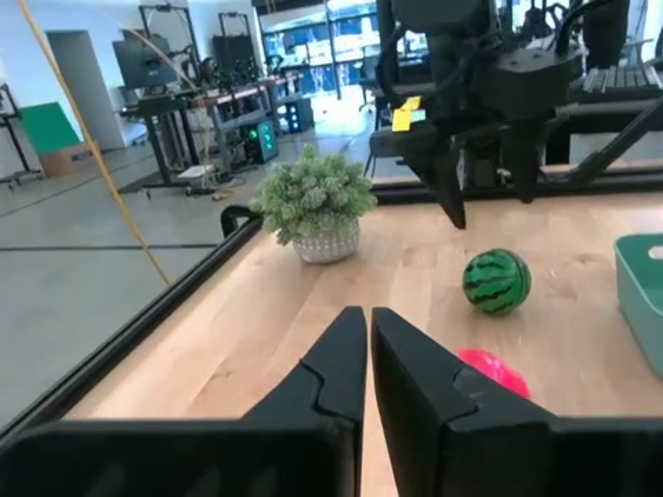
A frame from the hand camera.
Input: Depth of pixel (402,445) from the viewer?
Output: 3.2 inches.
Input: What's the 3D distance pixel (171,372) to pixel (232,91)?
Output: 184.2 inches
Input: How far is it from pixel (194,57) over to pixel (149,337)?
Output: Looks like 178.4 inches.
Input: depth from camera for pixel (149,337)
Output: Approximately 19.4 inches.
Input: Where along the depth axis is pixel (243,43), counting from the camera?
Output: About 190.4 inches.
